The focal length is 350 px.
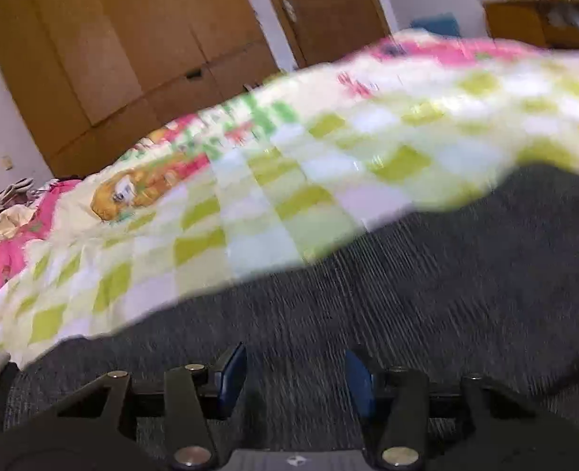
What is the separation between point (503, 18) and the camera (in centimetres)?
108.0

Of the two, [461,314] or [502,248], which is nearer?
[461,314]

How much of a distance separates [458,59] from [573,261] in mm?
708

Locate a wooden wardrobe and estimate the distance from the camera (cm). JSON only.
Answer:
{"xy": [104, 34], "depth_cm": 166.3}

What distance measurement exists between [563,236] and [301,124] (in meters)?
0.465

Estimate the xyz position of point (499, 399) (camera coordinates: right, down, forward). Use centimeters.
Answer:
(5.4, 4.1, 7.2)

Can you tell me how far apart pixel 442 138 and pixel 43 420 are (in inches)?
15.26

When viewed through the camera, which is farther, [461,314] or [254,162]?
[254,162]

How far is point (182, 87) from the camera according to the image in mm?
1933

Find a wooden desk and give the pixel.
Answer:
[577, 20]

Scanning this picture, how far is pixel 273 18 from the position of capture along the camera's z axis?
7.570 ft

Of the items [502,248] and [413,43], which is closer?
[502,248]

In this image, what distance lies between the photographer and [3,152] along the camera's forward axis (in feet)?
4.814

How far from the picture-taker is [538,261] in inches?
6.37

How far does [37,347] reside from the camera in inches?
11.43

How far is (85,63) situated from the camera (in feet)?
5.601

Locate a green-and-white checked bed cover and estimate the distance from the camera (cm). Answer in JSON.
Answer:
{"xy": [293, 167], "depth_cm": 41.6}

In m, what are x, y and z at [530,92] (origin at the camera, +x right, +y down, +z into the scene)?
(0.324, -0.203, 0.369)

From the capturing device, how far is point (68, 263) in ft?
1.430

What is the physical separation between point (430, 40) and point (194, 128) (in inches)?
33.36
